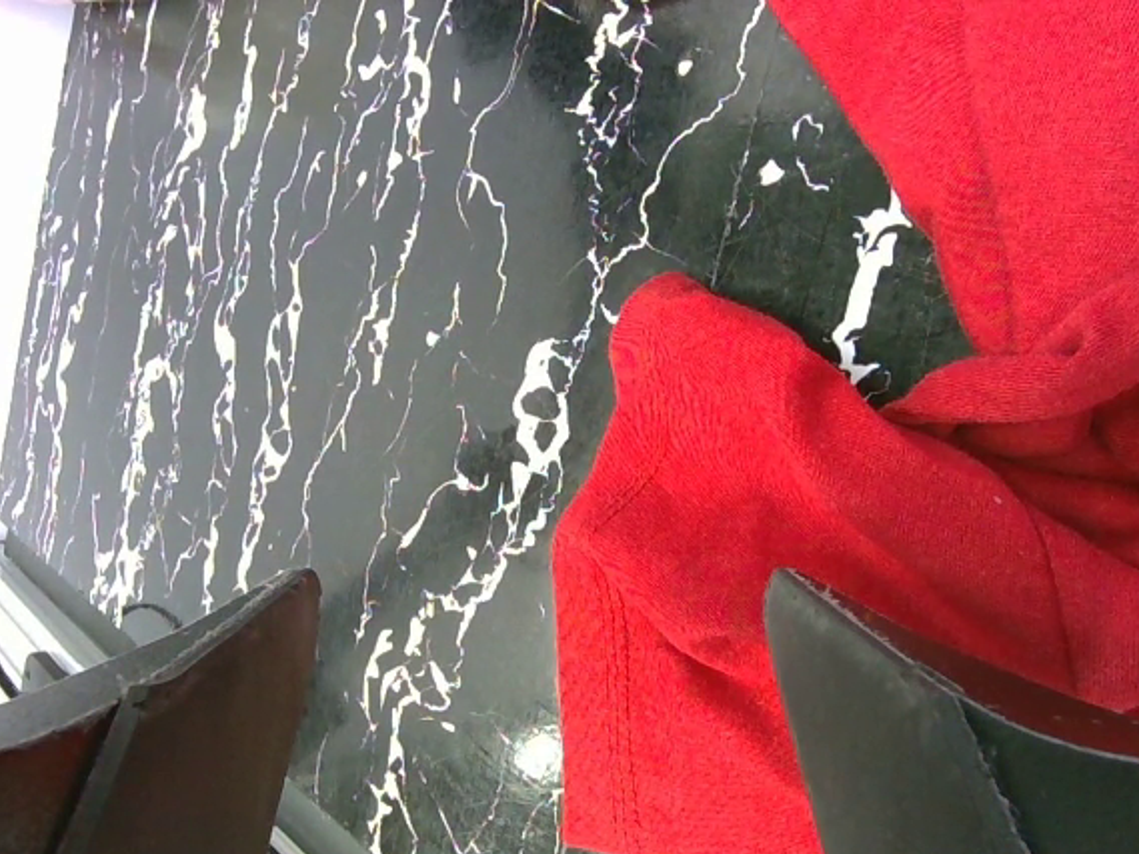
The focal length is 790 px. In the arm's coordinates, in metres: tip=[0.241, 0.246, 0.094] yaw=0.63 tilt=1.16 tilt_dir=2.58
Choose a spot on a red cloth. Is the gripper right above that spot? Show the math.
Red cloth: at (995, 511)
Spot straight below the gripper: (674, 593)
Offset right in the image ~ 0.070 m
Offset up in the image ~ 0.013 m
Image right, in the arm's axes = (cos(yaw), sin(yaw)) = (cos(0.63), sin(0.63)) = (0.808, 0.589)
Image up, in the arm's axes = (-sin(yaw), cos(yaw)) = (-0.589, 0.808)
Move = offset right * image right + offset up * image up = 0.070 * (0.808, 0.589) + 0.013 * (-0.589, 0.808) = (0.049, 0.052) m
Target = tip + move = (0.241, 0.246) + (0.049, 0.052) = (0.290, 0.298) m
Length of the move = sqrt(0.049**2 + 0.052**2) = 0.071 m
Lined up (within 0.02 m)? 0.071 >= 0.02, so no
